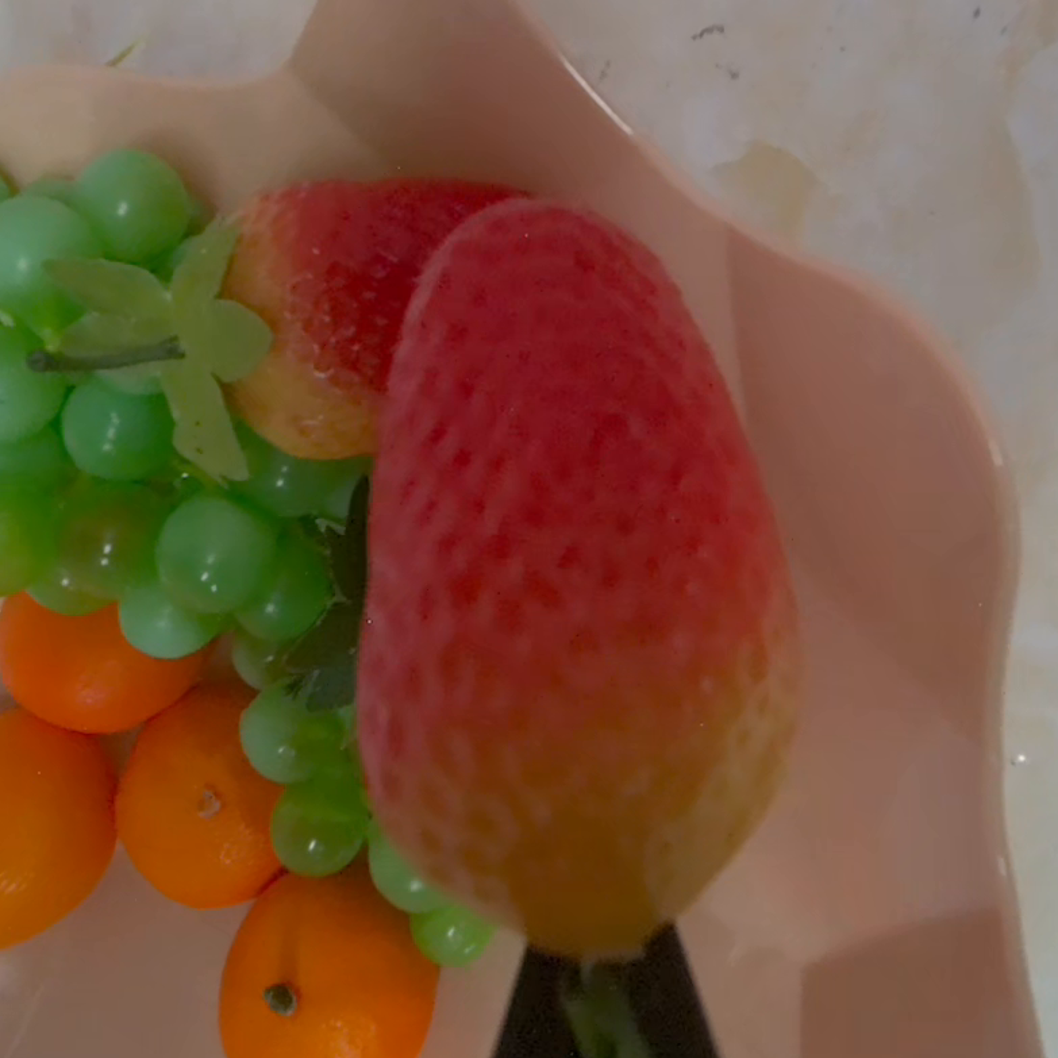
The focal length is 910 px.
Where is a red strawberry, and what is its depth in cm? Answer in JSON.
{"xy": [335, 243], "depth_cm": 13.5}
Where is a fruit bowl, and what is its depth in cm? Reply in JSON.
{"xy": [849, 941], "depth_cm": 14.0}
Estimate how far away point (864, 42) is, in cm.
17.7
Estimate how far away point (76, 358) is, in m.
0.146
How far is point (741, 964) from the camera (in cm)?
15.7
